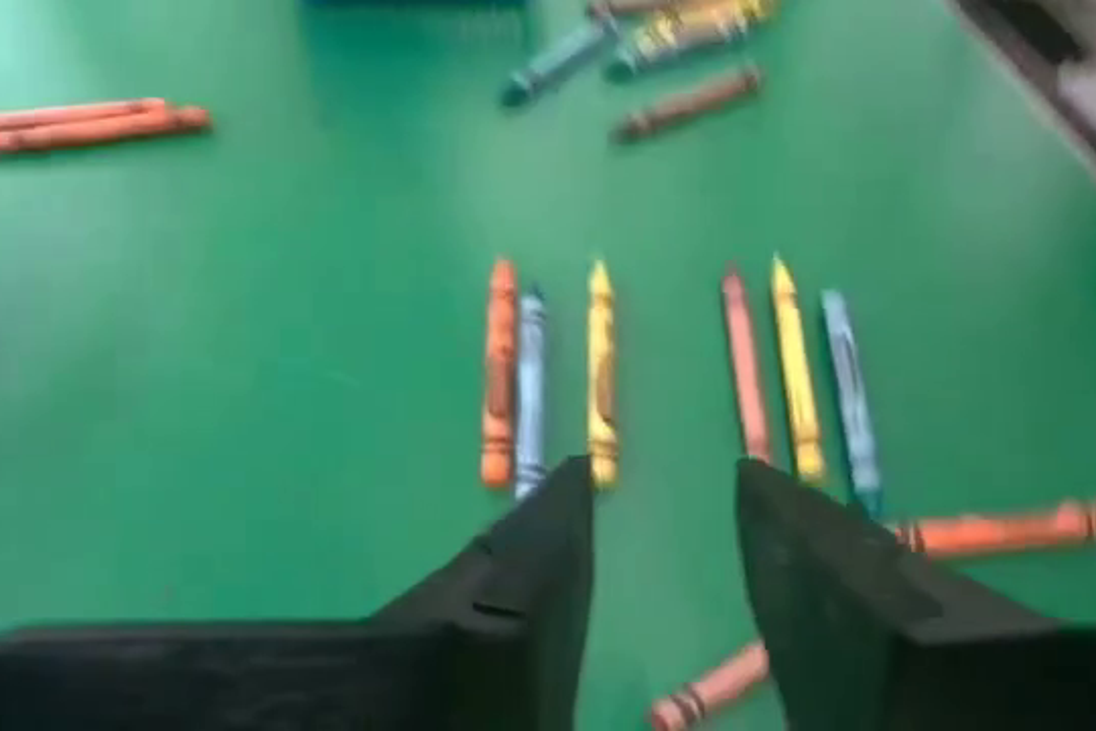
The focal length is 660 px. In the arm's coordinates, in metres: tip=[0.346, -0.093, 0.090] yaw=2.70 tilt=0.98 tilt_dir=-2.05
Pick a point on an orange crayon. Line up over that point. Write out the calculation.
Orange crayon: at (502, 311)
Going straight down, the gripper lands at: (625, 634)
Offset right in the picture ≈ -0.044 m
Offset up in the picture ≈ 0.107 m
Picture right, in the arm's axes = (cos(yaw), sin(yaw)) = (cos(2.70), sin(2.70)) = (-0.904, 0.427)
Picture up, in the arm's axes = (-sin(yaw), cos(yaw)) = (-0.427, -0.904)
Move = offset right × picture right + offset up × picture up = -0.044 × (-0.904, 0.427) + 0.107 × (-0.427, -0.904) = (-0.006, -0.116) m
Target = tip + move = (0.346, -0.093) + (-0.006, -0.116) = (0.340, -0.209) m
Length of the move = √((-0.006)² + (-0.116)²) = 0.116 m
Already lined up (within 0.02 m)? 0.116 ≥ 0.02, so no
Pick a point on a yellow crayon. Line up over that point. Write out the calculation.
Yellow crayon: at (802, 423)
Going straight down, the gripper lands at: (625, 634)
Offset right in the picture ≈ 0.059 m
Offset up in the picture ≈ 0.065 m
Picture right, in the arm's axes = (cos(yaw), sin(yaw)) = (cos(2.70), sin(2.70)) = (-0.904, 0.427)
Picture up, in the arm's axes = (-sin(yaw), cos(yaw)) = (-0.427, -0.904)
Move = offset right × picture right + offset up × picture up = 0.059 × (-0.904, 0.427) + 0.065 × (-0.427, -0.904) = (-0.081, -0.034) m
Target = tip + move = (0.346, -0.093) + (-0.081, -0.034) = (0.265, -0.127) m
Length of the move = √((-0.081)² + (-0.034)²) = 0.088 m
Already lined up (within 0.02 m)? 0.088 ≥ 0.02, so no
